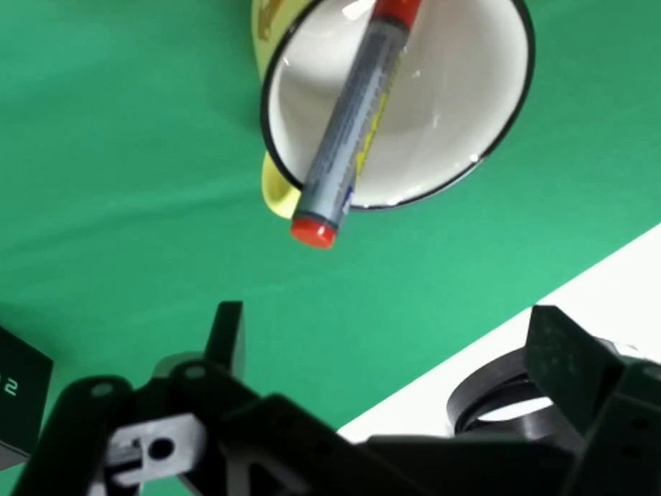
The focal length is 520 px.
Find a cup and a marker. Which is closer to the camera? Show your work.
Cup: at (448, 101), depth ~ 19.9 cm
Marker: at (351, 121), depth ~ 17.4 cm
Compare the depths: 17.4 < 19.9
Answer: marker
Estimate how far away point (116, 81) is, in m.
0.252
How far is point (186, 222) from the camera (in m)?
0.328
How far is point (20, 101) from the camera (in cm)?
25.1
